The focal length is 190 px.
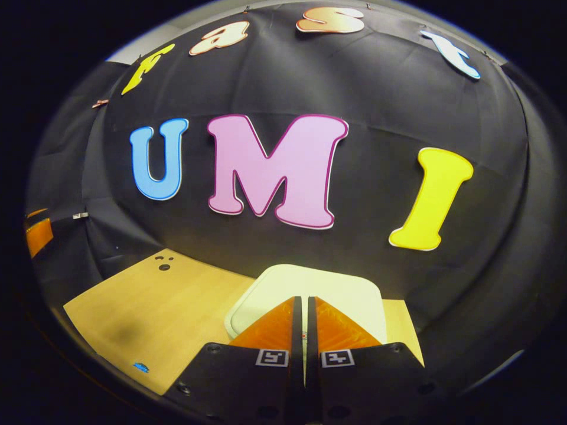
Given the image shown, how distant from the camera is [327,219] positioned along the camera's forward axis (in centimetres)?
44.2

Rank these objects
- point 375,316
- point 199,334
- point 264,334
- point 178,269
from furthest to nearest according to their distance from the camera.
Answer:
point 178,269, point 199,334, point 375,316, point 264,334

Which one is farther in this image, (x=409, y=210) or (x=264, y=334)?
(x=409, y=210)

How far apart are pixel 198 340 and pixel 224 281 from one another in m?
0.309

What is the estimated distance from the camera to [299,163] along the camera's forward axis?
0.406 m

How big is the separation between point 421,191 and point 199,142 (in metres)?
0.580

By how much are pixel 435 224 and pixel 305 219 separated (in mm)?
331

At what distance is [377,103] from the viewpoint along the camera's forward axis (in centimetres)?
30.4

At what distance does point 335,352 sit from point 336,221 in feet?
1.298

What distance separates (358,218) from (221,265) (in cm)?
55.0

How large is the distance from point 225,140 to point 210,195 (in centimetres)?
18.2

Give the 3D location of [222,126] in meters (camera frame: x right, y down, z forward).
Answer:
(-0.161, -0.249, 0.424)

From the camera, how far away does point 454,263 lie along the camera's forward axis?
0.370m

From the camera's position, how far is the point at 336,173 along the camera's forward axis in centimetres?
39.2

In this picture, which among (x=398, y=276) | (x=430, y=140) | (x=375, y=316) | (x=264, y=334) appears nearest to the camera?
(x=264, y=334)

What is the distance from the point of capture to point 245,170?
452mm

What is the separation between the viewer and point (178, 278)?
0.624m

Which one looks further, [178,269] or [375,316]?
[178,269]

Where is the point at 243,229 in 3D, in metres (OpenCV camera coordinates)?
(-0.116, 0.056, 0.540)

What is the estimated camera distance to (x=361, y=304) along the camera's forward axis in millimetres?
232

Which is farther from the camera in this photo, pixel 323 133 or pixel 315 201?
pixel 315 201

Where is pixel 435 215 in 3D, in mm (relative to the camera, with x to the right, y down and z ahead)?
(357, 4, 343)

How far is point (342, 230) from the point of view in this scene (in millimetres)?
446
